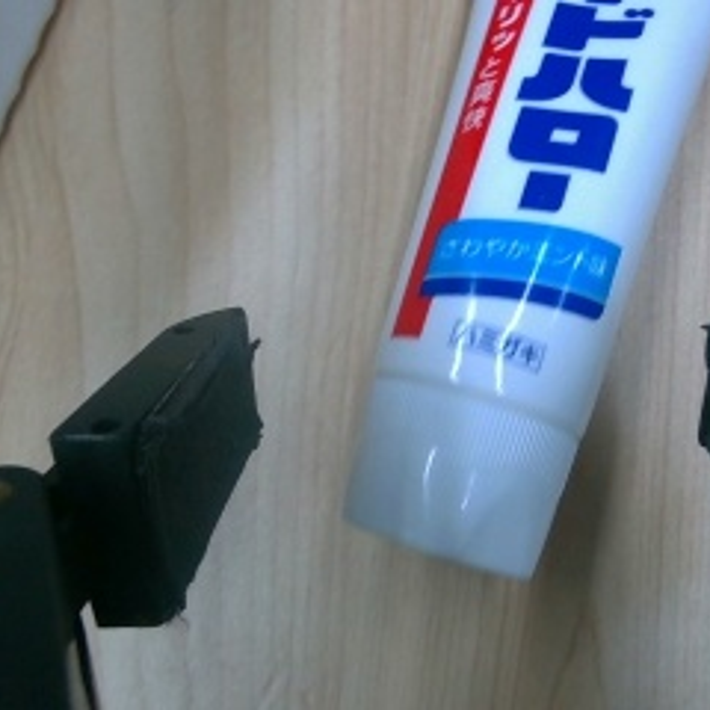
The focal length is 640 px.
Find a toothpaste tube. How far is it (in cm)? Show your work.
Pixel: (504, 279)
Edges: (418, 221), (628, 294)
Size in pixels = sqrt((628 - 418)**2 + (294 - 221)**2) = 222 px
Physical size ~ 3.9 cm
Depth = focal length * physical size / size in pixels = 640 * 3.9 / 222 = 11.2 cm
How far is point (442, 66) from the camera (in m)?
0.149
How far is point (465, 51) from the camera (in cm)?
12.6
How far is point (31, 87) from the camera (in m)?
0.157
